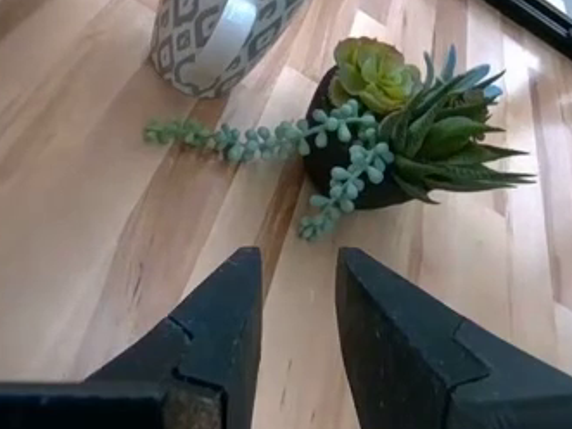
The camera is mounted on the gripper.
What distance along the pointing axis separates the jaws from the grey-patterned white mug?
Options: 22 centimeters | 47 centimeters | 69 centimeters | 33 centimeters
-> 22 centimeters
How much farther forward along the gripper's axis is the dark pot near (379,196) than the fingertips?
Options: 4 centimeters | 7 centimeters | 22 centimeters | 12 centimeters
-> 22 centimeters
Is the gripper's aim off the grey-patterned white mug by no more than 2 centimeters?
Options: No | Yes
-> No
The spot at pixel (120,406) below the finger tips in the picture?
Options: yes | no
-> yes
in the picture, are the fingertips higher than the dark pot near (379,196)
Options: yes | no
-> no
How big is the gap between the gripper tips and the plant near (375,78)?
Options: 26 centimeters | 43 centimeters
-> 26 centimeters
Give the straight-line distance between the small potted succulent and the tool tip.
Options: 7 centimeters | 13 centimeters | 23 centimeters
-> 23 centimeters
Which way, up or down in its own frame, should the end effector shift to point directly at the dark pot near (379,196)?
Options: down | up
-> down
